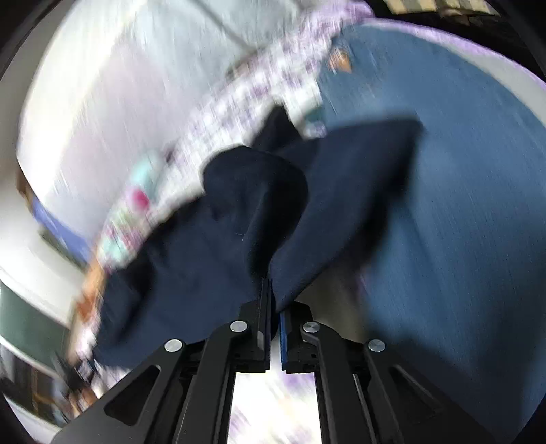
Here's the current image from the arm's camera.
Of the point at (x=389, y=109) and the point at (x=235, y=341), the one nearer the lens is the point at (x=235, y=341).
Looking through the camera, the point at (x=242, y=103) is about 51.5cm away.
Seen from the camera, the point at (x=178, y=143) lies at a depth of 77.1cm.
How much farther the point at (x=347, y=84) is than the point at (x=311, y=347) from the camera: 11.0cm.
